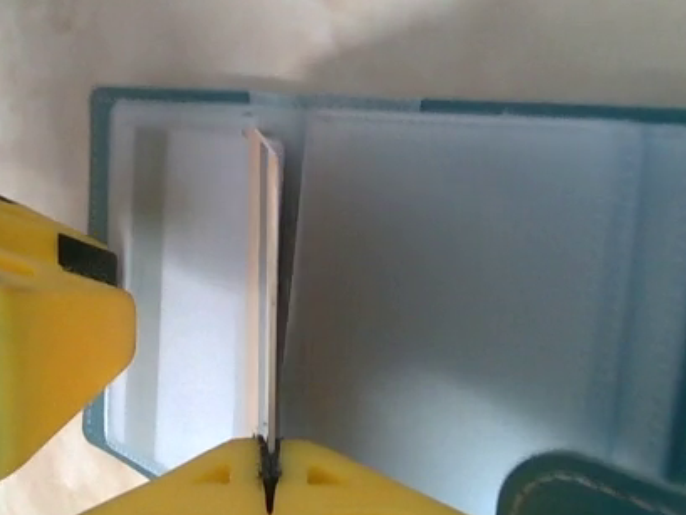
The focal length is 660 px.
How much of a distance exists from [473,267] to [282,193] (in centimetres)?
4.6

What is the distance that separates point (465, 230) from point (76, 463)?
0.529 feet

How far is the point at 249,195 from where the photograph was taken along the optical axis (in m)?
0.139

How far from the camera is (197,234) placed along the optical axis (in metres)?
0.150

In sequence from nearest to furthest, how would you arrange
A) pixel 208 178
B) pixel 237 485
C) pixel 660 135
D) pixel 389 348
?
pixel 237 485, pixel 660 135, pixel 389 348, pixel 208 178

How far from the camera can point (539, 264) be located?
10.5 centimetres

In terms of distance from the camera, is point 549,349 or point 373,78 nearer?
point 549,349

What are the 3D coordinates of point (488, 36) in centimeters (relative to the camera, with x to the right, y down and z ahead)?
(2.5, -3.8, 11.3)

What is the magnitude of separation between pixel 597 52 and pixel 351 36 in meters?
0.047

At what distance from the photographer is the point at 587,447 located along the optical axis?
0.339 feet

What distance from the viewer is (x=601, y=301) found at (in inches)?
3.93

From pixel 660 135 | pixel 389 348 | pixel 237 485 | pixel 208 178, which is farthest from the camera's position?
pixel 208 178

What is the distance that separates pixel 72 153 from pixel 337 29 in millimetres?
104

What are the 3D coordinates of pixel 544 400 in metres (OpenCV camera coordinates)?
(0.030, 0.022, 0.106)

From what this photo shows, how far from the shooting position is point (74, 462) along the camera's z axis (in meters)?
0.210

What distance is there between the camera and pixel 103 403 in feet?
0.588

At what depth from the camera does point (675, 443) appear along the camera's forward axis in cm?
9.9

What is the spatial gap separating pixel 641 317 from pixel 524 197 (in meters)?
0.024

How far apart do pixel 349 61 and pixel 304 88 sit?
1.2 centimetres

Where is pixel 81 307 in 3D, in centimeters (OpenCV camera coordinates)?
(-4.7, 0.9, 11.4)

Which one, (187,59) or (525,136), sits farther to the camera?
(187,59)

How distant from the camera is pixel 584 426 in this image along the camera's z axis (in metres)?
0.103

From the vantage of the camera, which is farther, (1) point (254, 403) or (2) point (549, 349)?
(1) point (254, 403)
